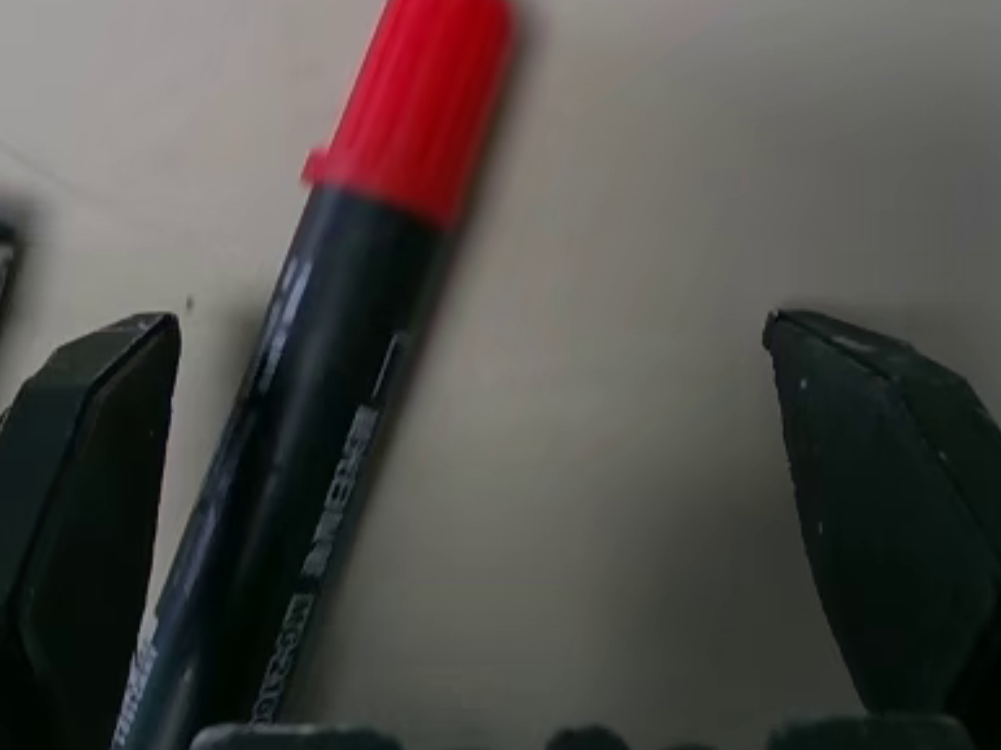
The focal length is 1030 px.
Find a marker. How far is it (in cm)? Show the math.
Position in the image: (226, 631)
Endpoints: (227, 424), (363, 473)
Span in pixels = sqrt((363 - 227)**2 + (473 - 424)**2) = 145 px
Real span ~ 1.7 cm
Depth = focal length * real span / span in pixels = 1030 * 1.7 / 145 = 12.1 cm
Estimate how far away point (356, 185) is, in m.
0.121
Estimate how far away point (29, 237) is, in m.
0.139
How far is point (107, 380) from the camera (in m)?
0.099
